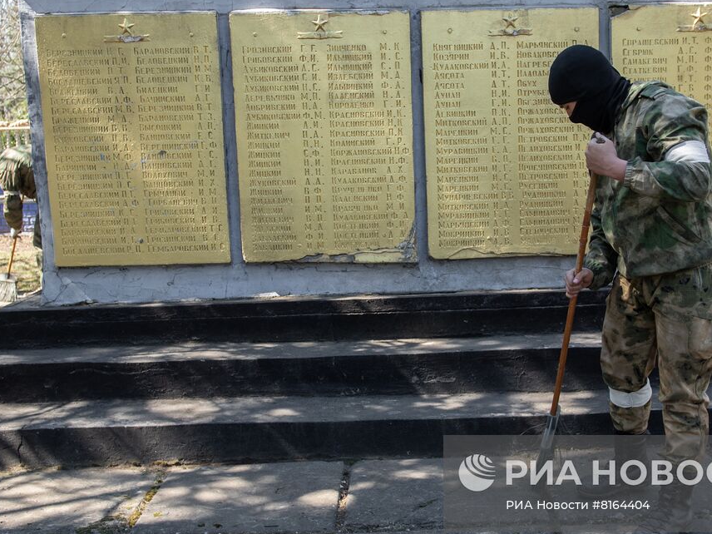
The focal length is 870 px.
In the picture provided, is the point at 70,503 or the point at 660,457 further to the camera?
the point at 70,503

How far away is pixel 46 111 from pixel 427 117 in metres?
2.18

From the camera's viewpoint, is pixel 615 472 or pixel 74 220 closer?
pixel 615 472

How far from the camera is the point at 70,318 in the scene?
517cm

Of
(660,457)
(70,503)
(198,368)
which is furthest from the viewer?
(198,368)

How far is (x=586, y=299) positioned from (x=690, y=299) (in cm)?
182

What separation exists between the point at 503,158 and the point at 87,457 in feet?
8.93

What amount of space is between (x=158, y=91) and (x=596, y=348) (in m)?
2.87

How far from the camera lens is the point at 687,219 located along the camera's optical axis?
3.08 metres

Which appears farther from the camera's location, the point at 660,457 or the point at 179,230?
the point at 179,230

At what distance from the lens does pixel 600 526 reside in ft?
11.2

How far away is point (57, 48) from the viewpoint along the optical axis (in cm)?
511

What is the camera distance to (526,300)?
16.4 ft

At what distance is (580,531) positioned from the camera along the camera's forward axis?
3372 millimetres

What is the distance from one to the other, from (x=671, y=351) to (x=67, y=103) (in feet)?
12.0

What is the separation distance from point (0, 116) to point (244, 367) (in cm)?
2050

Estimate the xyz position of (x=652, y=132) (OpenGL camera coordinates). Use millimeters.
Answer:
(1067, 483, -3044)

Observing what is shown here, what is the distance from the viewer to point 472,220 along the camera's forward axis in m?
5.10

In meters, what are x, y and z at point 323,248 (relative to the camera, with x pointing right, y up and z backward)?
(-0.18, 0.11, -5.18)

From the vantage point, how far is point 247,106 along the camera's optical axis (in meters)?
5.10

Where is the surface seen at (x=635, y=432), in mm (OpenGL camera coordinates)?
(1145, -679, -3517)

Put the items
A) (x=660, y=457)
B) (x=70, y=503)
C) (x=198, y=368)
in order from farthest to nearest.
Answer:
(x=198, y=368), (x=70, y=503), (x=660, y=457)

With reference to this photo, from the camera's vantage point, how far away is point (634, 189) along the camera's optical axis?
2.94m
